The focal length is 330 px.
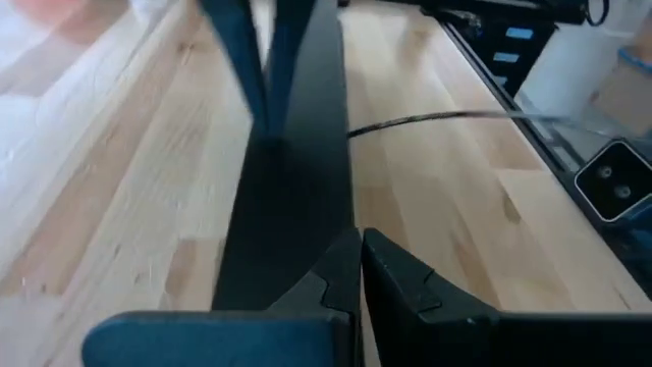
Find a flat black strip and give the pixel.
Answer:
[296,184]

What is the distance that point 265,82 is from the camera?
0.152m

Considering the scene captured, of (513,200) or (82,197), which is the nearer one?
(82,197)

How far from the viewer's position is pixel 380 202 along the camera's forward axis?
22.3cm

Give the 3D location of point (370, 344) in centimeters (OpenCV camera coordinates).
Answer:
(2.0, 7.5, 15.7)

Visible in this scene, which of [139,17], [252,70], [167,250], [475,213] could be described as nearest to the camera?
[252,70]

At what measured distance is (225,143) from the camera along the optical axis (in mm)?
243

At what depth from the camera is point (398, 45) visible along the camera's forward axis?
0.413 m

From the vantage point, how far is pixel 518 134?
30.5 cm

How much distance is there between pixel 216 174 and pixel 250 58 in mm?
103

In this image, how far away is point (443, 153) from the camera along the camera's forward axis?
269 mm

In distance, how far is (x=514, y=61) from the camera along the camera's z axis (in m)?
0.599

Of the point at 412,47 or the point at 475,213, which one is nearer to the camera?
the point at 475,213

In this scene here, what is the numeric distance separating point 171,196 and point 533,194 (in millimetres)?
257

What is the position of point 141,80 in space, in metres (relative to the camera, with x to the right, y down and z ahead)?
(-0.163, -0.093, 0.286)

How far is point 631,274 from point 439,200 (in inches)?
4.95

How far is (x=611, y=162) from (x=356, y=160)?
17.3 centimetres

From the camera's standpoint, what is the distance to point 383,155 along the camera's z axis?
0.257 m
